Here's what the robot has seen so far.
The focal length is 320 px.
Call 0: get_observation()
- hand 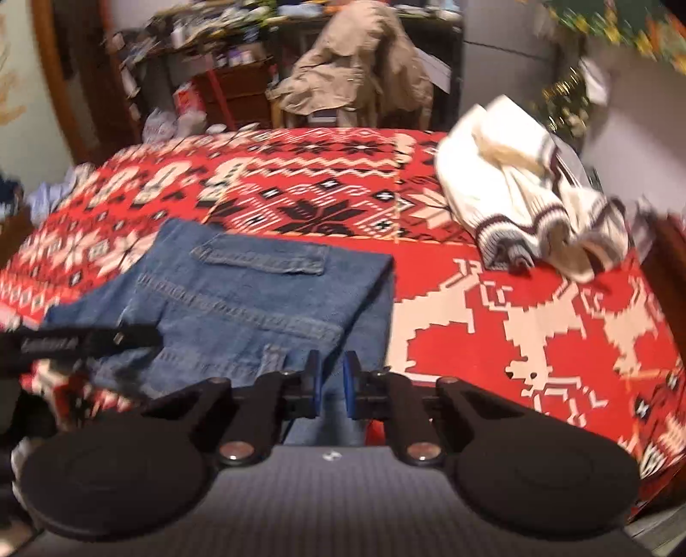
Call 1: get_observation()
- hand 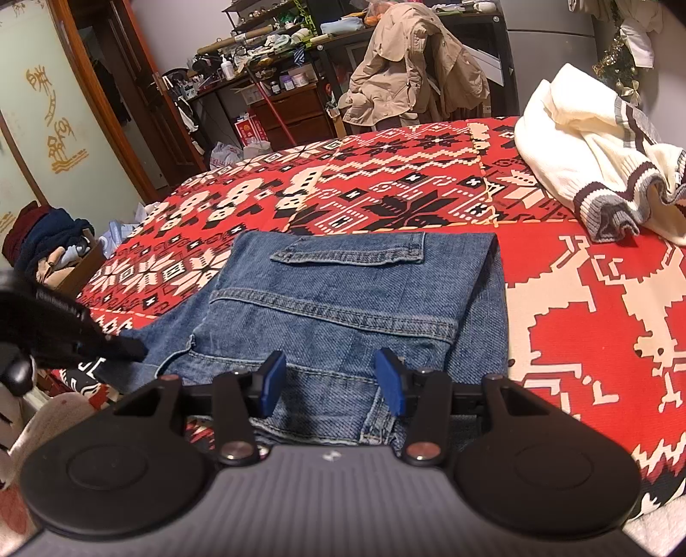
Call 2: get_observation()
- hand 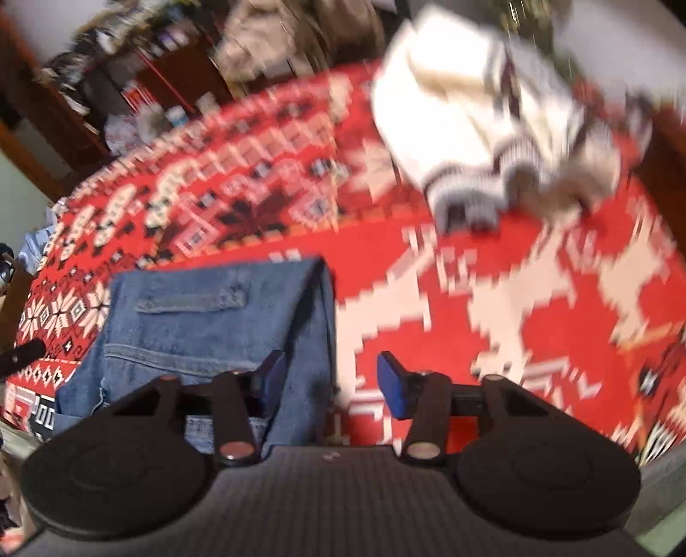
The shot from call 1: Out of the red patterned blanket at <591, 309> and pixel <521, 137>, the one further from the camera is pixel <521, 137>.
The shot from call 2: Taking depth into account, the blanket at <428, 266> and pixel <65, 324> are 43.9 cm apart.
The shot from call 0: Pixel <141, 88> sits 166.1 cm from the camera.
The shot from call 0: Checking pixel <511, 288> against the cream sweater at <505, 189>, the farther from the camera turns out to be the cream sweater at <505, 189>.
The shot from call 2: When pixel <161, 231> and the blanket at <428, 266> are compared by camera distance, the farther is pixel <161, 231>.
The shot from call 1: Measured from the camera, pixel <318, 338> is 18.8 cm away.
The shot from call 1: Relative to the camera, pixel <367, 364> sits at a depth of 17.0 cm.
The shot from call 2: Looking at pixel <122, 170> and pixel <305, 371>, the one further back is pixel <122, 170>.
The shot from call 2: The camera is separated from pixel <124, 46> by 128.2 cm.
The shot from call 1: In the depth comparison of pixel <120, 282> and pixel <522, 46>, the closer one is pixel <120, 282>.
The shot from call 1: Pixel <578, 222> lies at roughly 21.8 cm from the camera.
